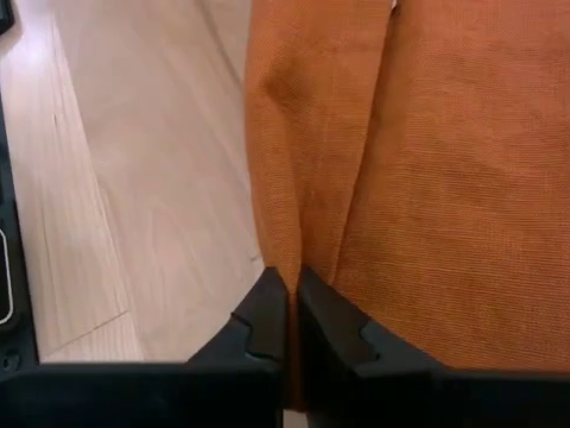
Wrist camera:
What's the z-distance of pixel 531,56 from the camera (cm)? I'd estimate 10.8 centimeters.
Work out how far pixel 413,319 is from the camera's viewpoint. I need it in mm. Approximately 98 millimeters.
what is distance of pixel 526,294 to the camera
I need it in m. 0.093 meters or so.
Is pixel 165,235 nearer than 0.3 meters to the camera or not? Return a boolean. True
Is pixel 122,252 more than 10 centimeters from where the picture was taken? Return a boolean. True
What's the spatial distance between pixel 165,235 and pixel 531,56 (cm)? approx 12.0 centimeters
